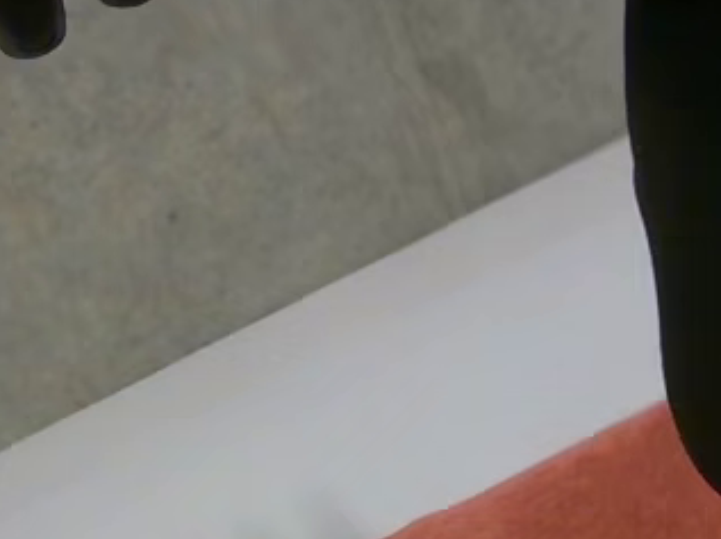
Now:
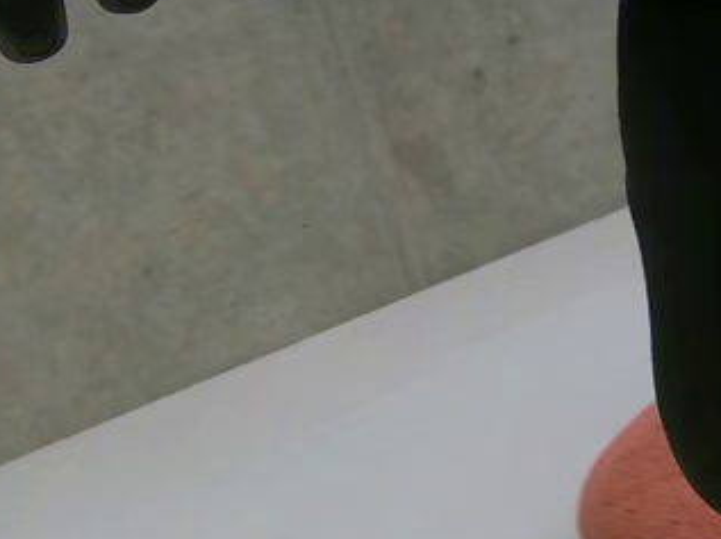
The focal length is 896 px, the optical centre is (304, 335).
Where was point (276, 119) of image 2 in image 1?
[296, 45]
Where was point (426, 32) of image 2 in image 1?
out of view
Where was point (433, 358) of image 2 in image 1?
[486, 279]
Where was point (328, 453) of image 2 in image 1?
[388, 383]
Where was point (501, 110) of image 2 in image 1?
[532, 19]
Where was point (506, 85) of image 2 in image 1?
out of view
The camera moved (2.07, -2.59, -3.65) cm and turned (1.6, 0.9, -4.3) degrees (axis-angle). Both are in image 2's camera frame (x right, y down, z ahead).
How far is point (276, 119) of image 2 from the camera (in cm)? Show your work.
Match in image 1: (296, 45)
Lens distortion: small
Corrected for the turn = (296, 45) rotated by (-1.6, -0.9, 4.3) degrees = (303, 72)
Parallax in y = 72 - 119 = -47 px
Pixels from centre = 72 - 335 = -263 px
Depth = (focal length · move down - pixels from centre · move ahead) / parallax = (896 · (-2.59) - (-263) · (-3.65)) / (-47) = (-2320.64 - 959.95) / (-47) = -3280.59 / (-47) = 69.8 cm
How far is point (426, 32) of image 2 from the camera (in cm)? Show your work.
Match in image 1: out of view, so can't triangulate
Depth by eye ≈ 71.3 cm
